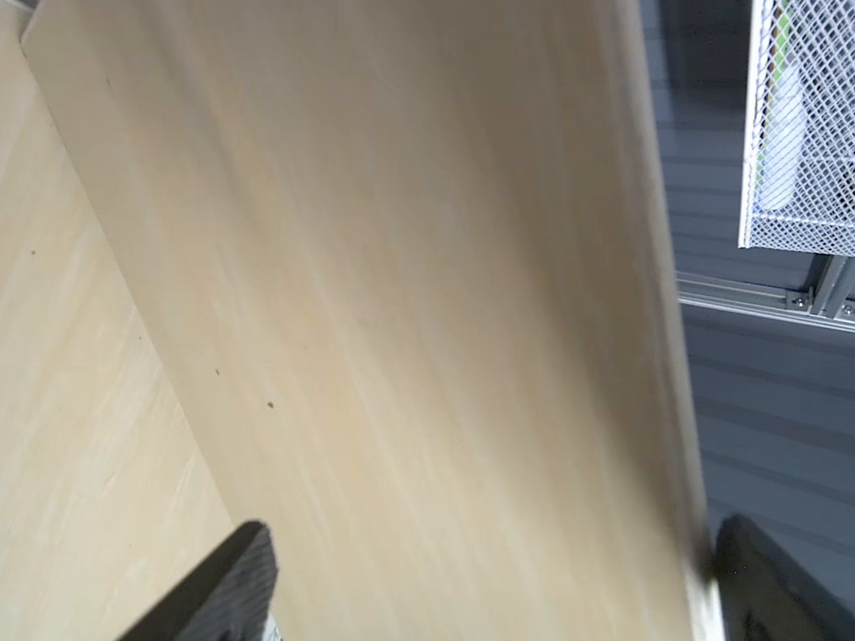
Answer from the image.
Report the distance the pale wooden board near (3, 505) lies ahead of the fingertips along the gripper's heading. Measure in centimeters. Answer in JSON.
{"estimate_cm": 11.0}
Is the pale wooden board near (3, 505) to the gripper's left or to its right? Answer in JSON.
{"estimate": "left"}
